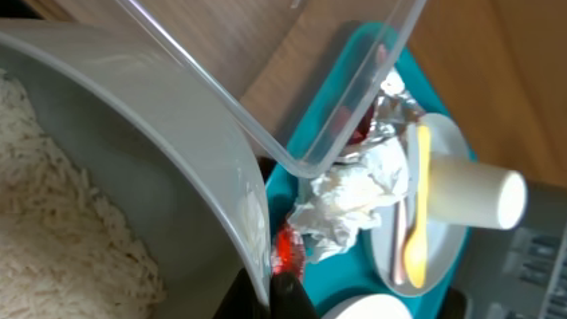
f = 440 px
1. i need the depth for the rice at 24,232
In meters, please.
The rice at 24,232 appears at a camera distance of 0.124 m.
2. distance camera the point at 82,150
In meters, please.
From the viewpoint of this photo, the point at 82,150 is 0.124 m away.
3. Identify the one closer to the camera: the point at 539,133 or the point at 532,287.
Checking the point at 539,133 against the point at 532,287, the one with less depth is the point at 532,287.
